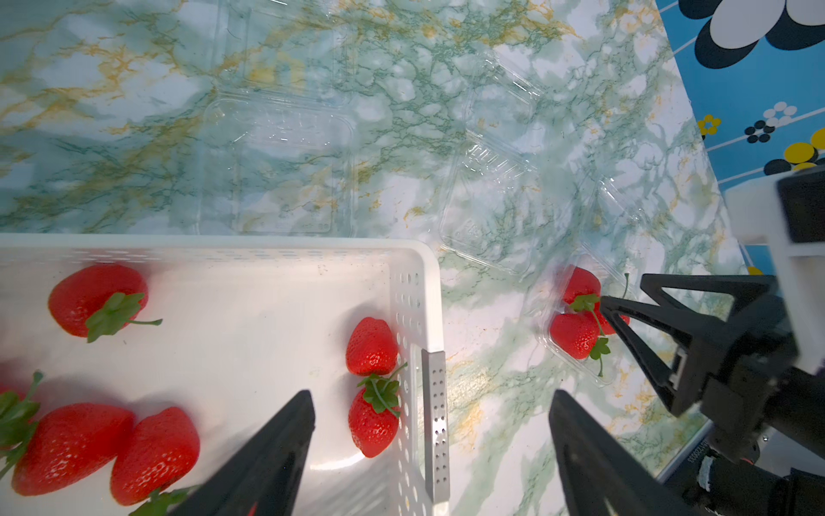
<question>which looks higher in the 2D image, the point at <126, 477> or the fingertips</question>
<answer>the fingertips</answer>
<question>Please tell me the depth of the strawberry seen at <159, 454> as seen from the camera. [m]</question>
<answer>0.173</answer>
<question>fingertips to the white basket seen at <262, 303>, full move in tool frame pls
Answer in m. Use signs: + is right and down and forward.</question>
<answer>(-0.125, 0.050, 0.114)</answer>
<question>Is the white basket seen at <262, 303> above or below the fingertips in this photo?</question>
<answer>above</answer>
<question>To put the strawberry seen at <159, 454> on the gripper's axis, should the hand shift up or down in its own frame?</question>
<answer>down</answer>
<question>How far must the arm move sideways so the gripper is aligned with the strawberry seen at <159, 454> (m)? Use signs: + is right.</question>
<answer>-0.160</answer>
